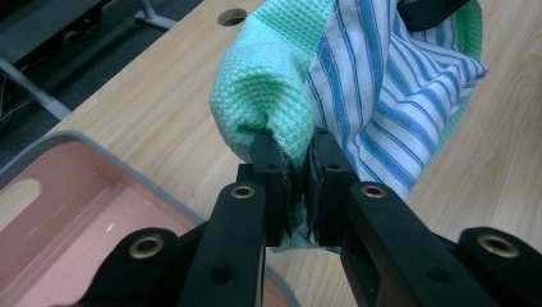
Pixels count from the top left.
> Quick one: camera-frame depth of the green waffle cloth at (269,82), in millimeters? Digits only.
92
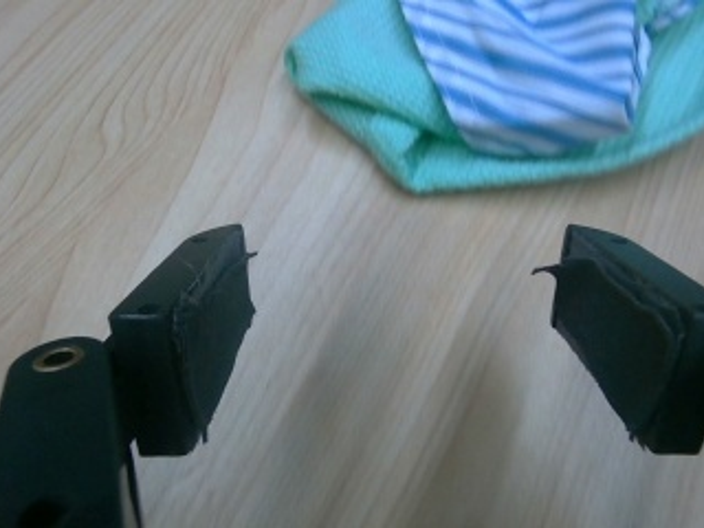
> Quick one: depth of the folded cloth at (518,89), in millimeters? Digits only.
139
